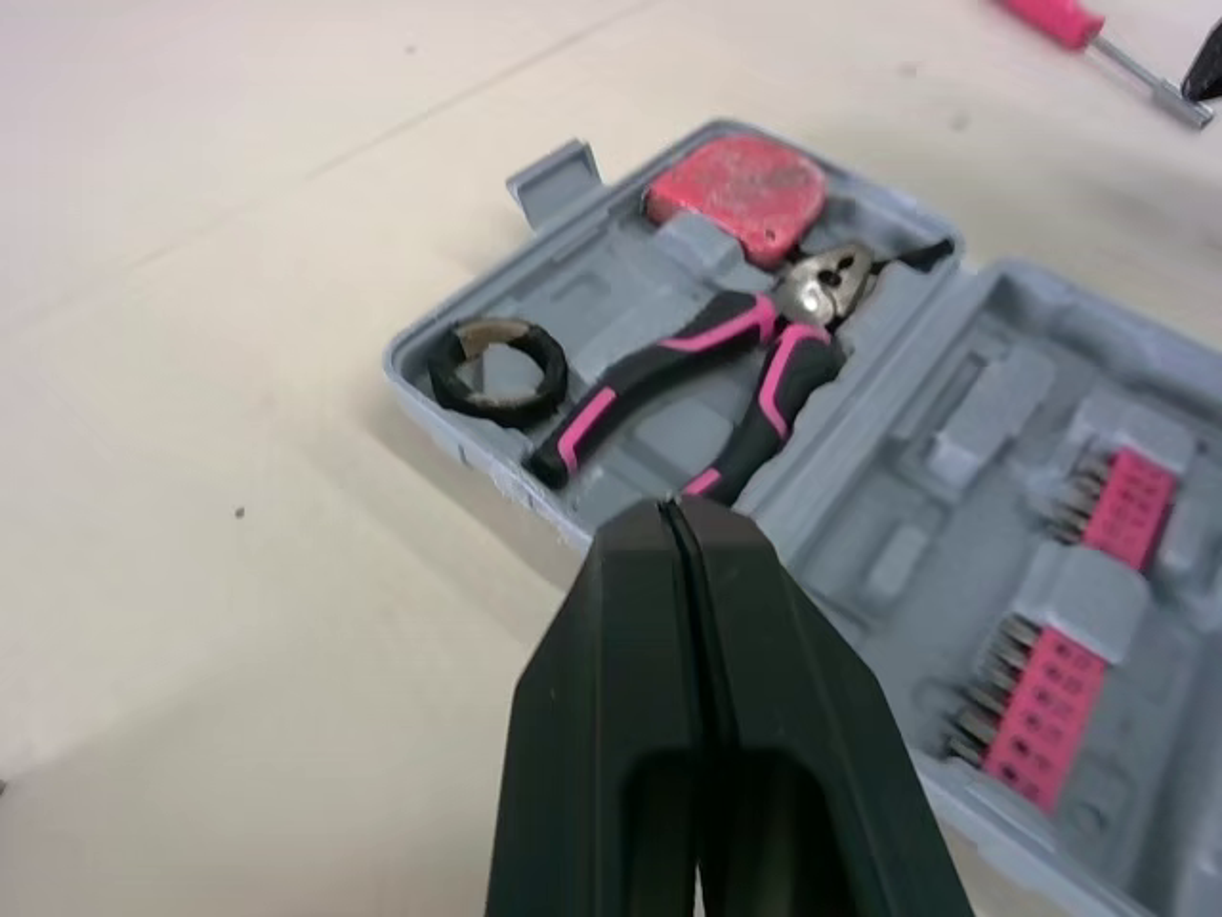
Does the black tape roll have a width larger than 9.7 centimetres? no
